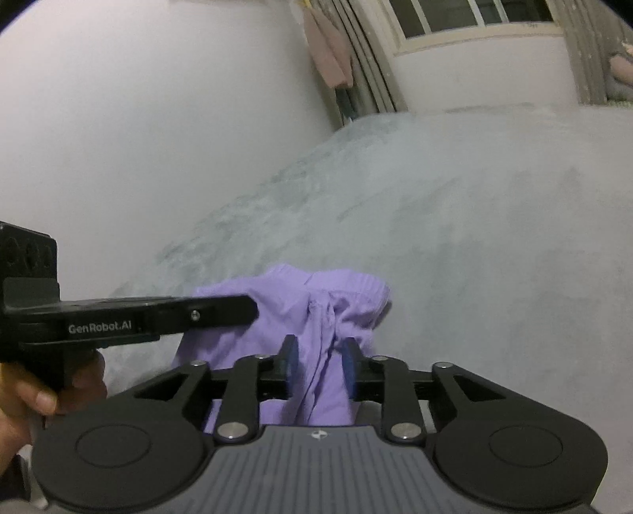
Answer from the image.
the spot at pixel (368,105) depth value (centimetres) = 199.1
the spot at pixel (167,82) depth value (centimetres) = 109.4
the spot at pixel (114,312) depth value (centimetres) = 14.8
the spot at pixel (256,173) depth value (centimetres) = 166.9
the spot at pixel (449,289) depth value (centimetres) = 21.2
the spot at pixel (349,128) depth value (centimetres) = 114.8
